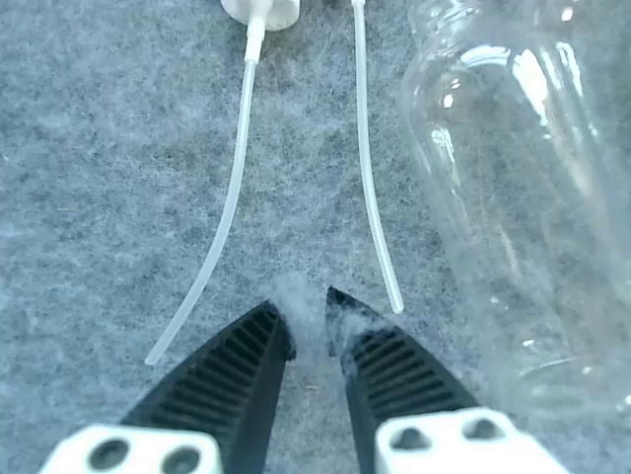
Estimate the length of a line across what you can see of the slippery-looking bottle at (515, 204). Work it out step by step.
Physical size ≈ 5.3 cm
Edges: (438, 231), (607, 174)
Size in the image = √((607 - 438)² + (231 - 174)²) = 178 px
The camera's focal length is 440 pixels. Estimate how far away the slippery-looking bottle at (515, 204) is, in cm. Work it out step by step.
Distance from the camera = focal length · physical size / size in the image = 440 · 5.3 / 178 = 13.1 cm
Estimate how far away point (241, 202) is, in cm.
13.6
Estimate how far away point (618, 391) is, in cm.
12.7
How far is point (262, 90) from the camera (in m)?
0.139
